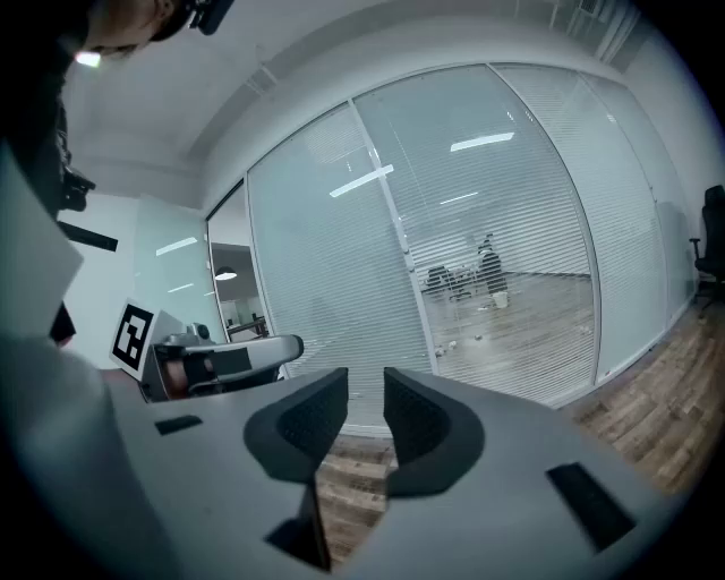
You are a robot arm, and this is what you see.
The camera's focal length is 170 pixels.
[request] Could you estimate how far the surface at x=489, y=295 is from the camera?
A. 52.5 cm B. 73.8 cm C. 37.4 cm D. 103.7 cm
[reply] B
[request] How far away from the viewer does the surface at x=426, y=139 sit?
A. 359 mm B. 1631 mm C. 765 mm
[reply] C
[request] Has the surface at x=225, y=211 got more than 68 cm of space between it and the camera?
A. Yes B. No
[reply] A
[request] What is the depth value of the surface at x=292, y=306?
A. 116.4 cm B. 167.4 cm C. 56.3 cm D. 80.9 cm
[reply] A
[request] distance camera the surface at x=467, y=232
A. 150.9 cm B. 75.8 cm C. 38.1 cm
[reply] B
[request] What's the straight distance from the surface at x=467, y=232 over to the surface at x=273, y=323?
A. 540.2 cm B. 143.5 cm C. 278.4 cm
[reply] B
